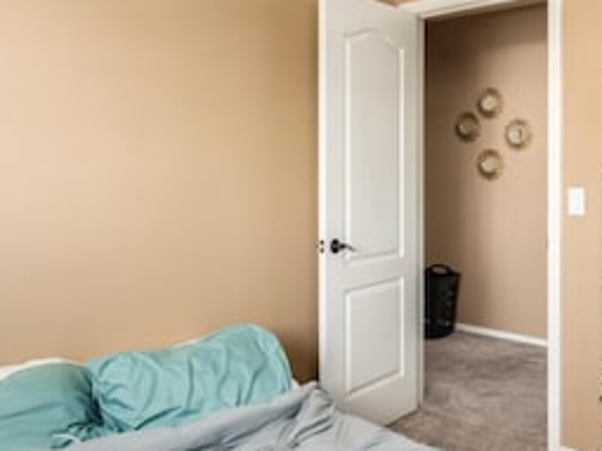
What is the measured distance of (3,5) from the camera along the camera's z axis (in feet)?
7.73

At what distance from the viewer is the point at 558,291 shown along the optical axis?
10.6ft

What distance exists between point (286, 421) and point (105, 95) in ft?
4.57

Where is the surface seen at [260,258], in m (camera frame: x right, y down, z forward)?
(-0.18, 0.14, 3.23)

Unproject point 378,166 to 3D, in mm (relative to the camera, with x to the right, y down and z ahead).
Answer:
(396, -306, 3433)

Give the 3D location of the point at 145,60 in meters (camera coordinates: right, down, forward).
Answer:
(-0.63, -0.68, 2.75)

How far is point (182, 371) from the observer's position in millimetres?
2406

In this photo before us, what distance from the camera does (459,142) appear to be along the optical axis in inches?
223

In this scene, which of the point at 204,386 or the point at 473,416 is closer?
the point at 204,386

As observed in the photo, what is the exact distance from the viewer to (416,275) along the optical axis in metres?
3.76

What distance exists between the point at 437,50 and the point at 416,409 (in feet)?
10.3

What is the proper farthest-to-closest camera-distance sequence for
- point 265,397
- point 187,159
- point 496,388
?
point 496,388 > point 187,159 > point 265,397

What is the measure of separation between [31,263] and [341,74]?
159 cm

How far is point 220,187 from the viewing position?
120 inches

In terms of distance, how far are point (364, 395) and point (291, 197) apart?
1.05 meters

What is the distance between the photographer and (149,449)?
80.8 inches

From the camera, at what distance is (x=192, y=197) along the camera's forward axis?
2.95 metres

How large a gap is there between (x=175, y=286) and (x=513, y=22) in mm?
3635

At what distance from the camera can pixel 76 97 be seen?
2.57 metres

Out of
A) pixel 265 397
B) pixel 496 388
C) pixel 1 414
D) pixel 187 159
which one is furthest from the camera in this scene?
pixel 496 388

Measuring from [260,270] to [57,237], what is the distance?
991 mm

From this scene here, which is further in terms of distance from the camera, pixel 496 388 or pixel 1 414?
pixel 496 388
